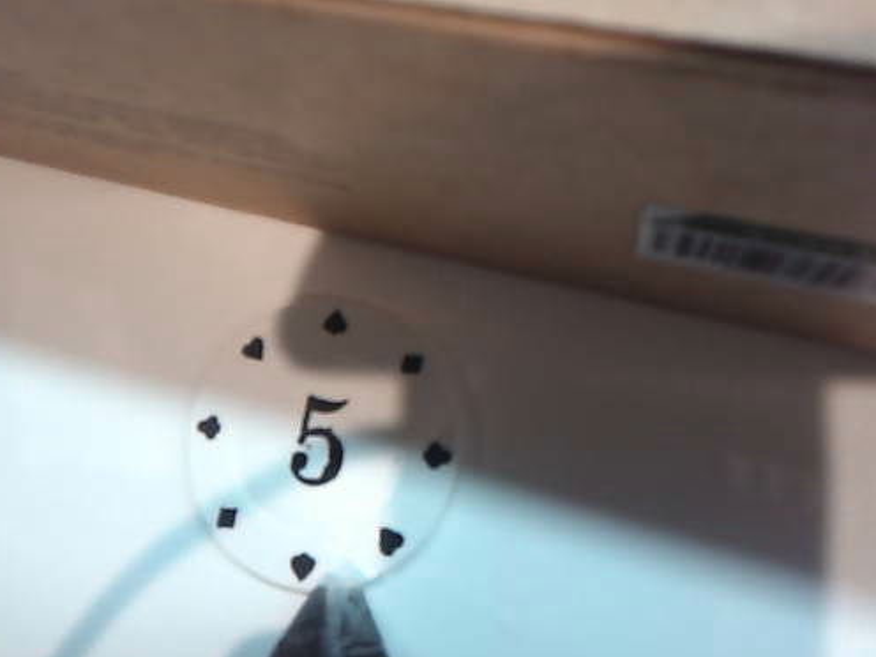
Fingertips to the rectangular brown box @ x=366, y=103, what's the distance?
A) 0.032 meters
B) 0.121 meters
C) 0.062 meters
C
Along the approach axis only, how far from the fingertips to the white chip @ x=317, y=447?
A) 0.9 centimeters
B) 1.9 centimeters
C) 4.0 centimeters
B
